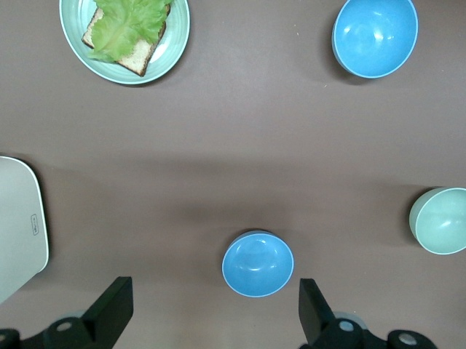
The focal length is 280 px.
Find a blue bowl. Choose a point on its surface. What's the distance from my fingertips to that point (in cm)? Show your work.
Where the fingertips would meet: at (217, 284), depth ≈ 16.4 cm
Blue bowl: at (258, 264), depth ≈ 56.6 cm
Forward = object depth - fingertip depth = 56.6 - 16.4 = 40.2 cm
Right of the fingertips ≈ 5.6 cm
Down from the fingertips ≈ 11.2 cm
Distance = √(forward² + right² + down²) = √(40.2² + 5.6² + 11.2²) = 42.1 cm
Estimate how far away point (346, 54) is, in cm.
48.7
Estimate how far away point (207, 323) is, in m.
0.612
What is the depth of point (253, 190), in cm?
54.4
